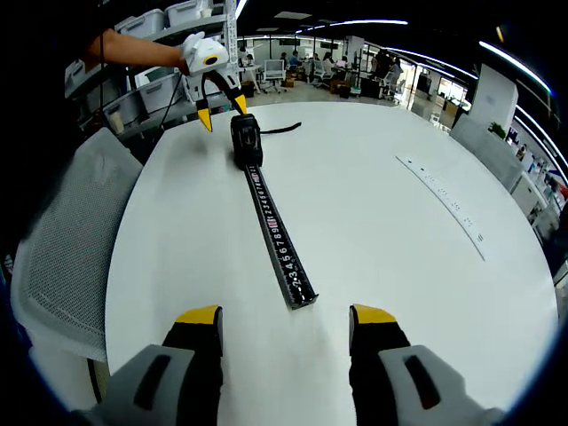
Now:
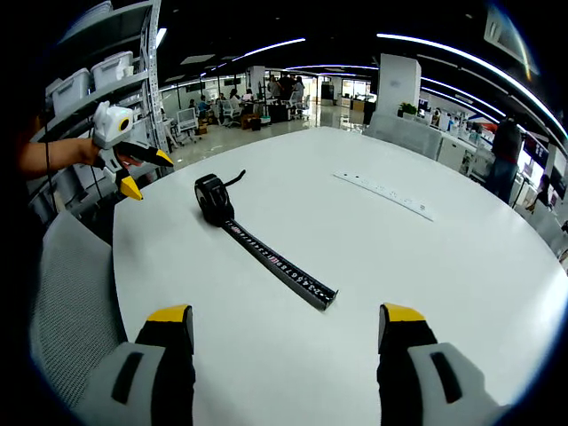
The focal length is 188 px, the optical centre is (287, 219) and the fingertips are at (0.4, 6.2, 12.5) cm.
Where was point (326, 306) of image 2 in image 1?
[296, 307]
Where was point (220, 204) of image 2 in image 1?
[247, 146]
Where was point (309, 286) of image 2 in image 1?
[291, 271]
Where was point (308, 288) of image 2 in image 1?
[288, 274]
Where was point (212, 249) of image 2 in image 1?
[223, 193]
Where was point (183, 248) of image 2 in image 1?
[198, 183]
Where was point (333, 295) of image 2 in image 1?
[311, 297]
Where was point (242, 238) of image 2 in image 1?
[256, 188]
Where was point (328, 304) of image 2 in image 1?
[300, 306]
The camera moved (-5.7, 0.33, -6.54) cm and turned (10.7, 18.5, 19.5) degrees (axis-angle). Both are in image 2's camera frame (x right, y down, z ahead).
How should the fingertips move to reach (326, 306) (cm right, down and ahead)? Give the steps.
Same point in image 1: (296, 307)
Lens distortion: small
Corrected for the turn = (296, 307) rotated by (-10.7, -18.5, -19.5) degrees = (272, 357)
Shift in x = 272 − 326 = -54 px
Pixels from centre = 272 − 287 = -15 px
Depth = (focal length × move right − pixels from centre × move ahead) / shift = (188 × (-5.7) − (-15) × (-6.54)) / (-54) = (-1071.6 − 98.1) / (-54) = -1169.7 / (-54) = 21.7 cm
Right of the camera ≈ 4.9 cm
Down from the camera ≈ 11.1 cm
Offset = (right, down, depth) − fingertips = (4.9, 11.1, 21.7) − (0.4, 6.2, 12.5) = (4.5, 4.9, 9.2) cm
Would closing now pinch that exact spot? no
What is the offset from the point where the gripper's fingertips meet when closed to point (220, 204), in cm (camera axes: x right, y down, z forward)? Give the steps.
Same point in image 1: (247, 146)
Lens distortion: small
Corrected for the turn = (247, 146) rotated by (-10.7, -18.5, -19.5) degrees = (162, 206)
Shift in x = 162 − 220 = -58 px
Pixels from centre = 162 − 287 = -125 px
Depth = (focal length × move right − pixels from centre × move ahead) / shift = (188 × (-5.7) − (-125) × (-6.54)) / (-58) = (-1071.6 − 817.5) / (-58) = -1889.1 / (-58) = 32.6 cm
Right of the camera ≈ -12.1 cm
Down from the camera ≈ -2.7 cm
Offset = (right, down, depth) − fingertips = (-12.1, -2.7, 32.6) − (0.4, 6.2, 12.5) = (-12.5, -8.9, 20.1) cm
Would closing now pinch that exact spot? no
